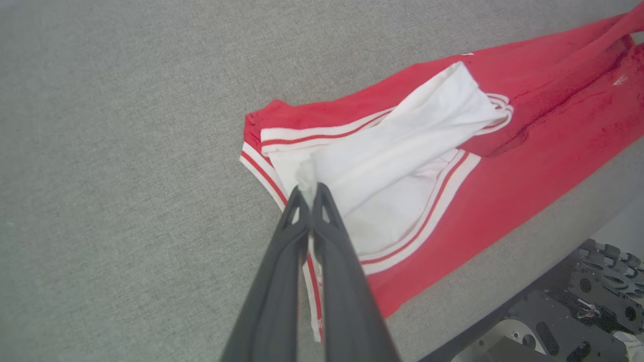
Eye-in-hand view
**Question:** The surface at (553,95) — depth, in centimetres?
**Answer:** 23.0 centimetres.

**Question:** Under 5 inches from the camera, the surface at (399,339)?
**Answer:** No.

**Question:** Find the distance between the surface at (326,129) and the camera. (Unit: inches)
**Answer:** 7.9 inches.

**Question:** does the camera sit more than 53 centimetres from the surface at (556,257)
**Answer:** No.

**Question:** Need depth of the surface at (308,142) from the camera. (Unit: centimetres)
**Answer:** 19.5 centimetres.

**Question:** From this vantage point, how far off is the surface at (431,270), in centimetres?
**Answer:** 19.5 centimetres.

